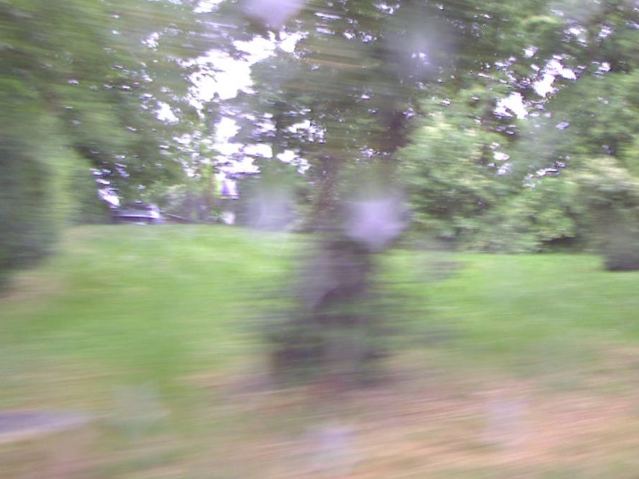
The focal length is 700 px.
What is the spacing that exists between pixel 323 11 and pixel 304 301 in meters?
2.35

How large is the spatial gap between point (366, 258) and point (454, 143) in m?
13.3

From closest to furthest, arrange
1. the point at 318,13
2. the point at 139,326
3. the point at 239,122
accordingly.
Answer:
the point at 318,13 < the point at 139,326 < the point at 239,122

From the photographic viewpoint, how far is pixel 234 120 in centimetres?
2938

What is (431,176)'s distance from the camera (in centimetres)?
1699

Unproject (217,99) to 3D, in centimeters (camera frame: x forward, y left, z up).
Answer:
(347, 49, 66)

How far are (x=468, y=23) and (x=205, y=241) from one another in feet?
44.8

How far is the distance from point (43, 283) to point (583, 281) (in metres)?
7.94

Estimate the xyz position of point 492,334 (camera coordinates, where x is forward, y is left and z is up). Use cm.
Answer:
(634, -159, -84)

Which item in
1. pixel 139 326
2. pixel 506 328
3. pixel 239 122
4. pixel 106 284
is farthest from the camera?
pixel 239 122

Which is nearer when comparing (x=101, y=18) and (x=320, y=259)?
(x=101, y=18)

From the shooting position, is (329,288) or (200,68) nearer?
(200,68)

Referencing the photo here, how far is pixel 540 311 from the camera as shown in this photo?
304 inches

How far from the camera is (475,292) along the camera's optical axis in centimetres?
904

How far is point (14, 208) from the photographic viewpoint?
1118 centimetres

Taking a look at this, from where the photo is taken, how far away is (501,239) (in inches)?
658

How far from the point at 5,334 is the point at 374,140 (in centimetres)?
441

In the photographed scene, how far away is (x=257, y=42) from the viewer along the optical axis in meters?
4.01

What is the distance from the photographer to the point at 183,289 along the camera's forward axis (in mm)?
9761

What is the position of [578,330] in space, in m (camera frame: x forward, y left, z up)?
(6.64, -2.51, -0.85)

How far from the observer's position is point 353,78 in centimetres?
390

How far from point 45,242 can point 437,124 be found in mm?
9172

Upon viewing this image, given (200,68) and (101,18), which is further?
(101,18)
